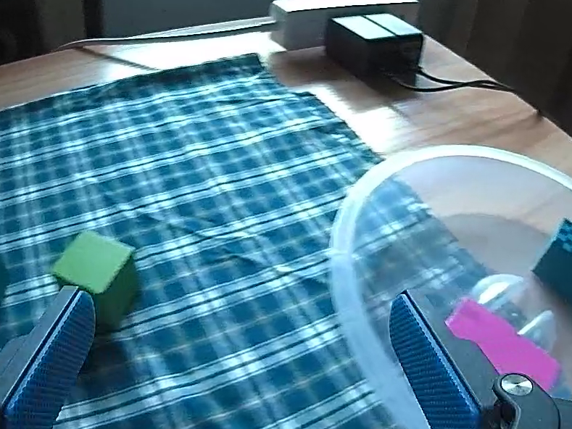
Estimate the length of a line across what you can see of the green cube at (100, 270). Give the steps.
Actual span ≈ 4.3 cm
Edges: (72, 239), (133, 307)
Span in pixels = √((133 - 72)² + (307 - 239)²) = 91 px
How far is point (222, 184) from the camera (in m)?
0.277
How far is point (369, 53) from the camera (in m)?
0.381
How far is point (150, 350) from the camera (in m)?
0.190
